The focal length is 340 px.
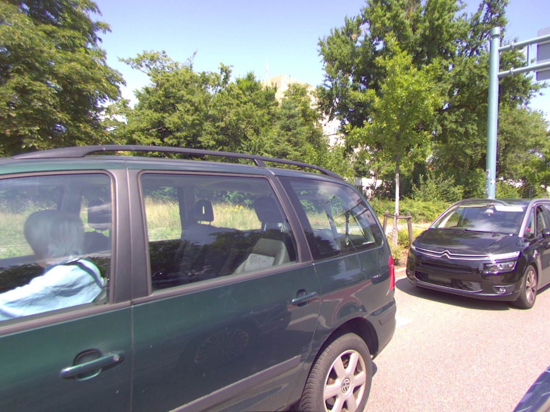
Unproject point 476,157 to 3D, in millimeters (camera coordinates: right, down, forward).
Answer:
(20283, -4671, 33993)

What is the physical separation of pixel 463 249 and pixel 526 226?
210 centimetres

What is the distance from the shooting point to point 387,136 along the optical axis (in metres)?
8.58

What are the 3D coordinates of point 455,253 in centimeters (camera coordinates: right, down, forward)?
(270, 68, 505)

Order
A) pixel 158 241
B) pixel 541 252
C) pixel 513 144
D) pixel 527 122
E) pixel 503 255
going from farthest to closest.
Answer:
pixel 513 144
pixel 527 122
pixel 541 252
pixel 503 255
pixel 158 241

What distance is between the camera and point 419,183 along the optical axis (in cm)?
2569

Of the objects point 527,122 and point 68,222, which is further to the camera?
point 527,122

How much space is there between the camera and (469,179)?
26.3m

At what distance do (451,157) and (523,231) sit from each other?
3581 centimetres

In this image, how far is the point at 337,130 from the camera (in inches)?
354

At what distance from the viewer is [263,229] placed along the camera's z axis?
379cm

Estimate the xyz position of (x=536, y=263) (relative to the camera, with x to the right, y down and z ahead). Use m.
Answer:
(4.00, 0.85, 5.15)

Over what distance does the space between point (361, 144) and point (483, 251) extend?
15.4ft

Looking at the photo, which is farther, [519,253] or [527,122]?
[527,122]

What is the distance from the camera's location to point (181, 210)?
64.4 inches

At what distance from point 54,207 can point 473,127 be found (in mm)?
25903

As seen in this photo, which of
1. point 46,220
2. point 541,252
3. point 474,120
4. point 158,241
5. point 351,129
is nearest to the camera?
point 46,220

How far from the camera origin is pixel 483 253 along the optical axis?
480cm

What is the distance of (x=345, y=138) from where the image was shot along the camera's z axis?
897cm

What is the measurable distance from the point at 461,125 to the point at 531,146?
18.7 m

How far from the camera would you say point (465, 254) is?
498 centimetres

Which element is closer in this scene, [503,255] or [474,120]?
[503,255]

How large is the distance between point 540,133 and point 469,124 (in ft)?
66.7
